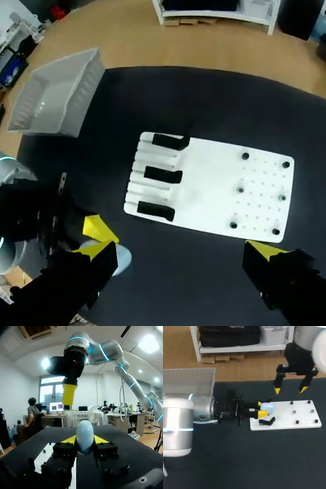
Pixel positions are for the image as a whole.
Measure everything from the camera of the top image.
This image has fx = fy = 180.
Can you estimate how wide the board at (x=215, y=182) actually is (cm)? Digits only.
15.9
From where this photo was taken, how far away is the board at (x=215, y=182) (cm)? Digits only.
29.8
